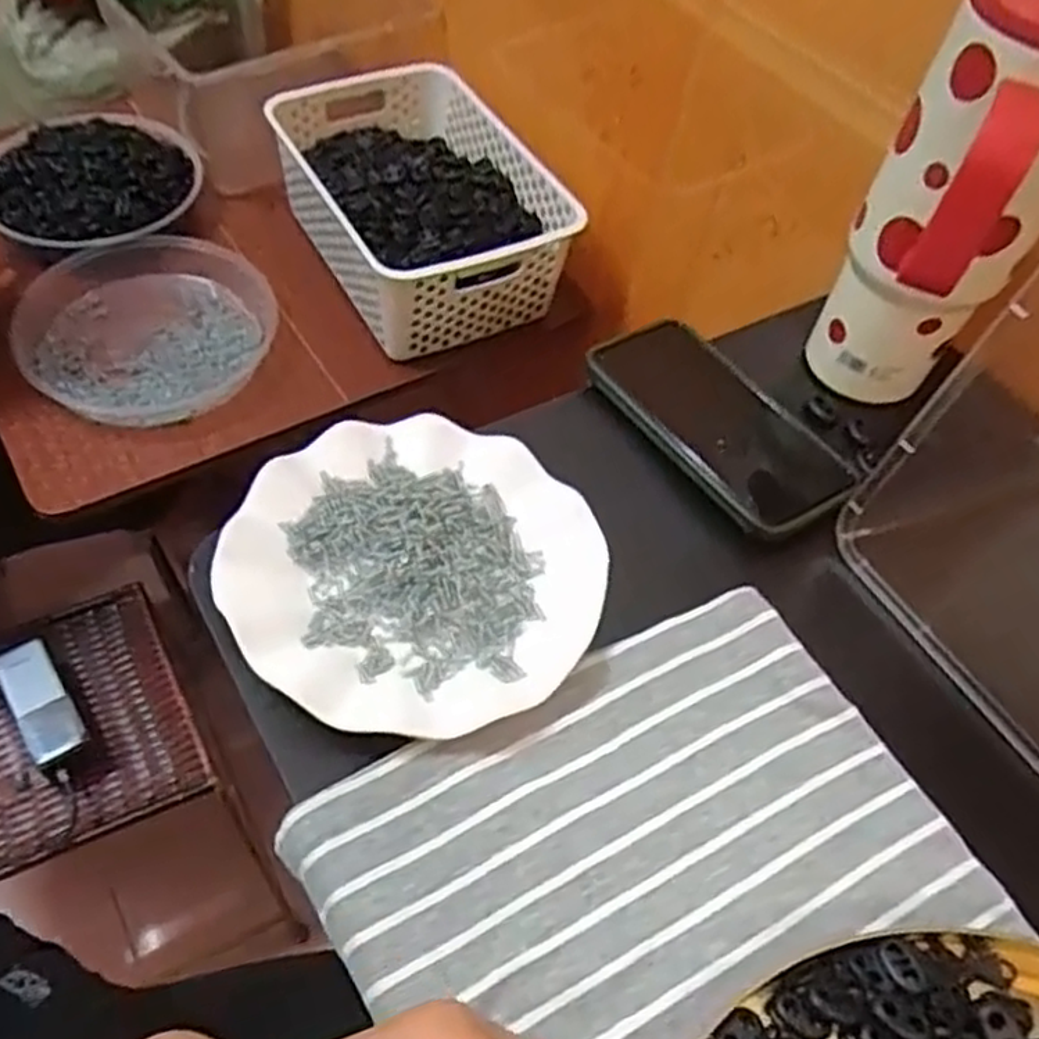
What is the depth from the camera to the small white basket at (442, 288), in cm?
88.6
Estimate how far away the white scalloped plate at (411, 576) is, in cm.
44.8
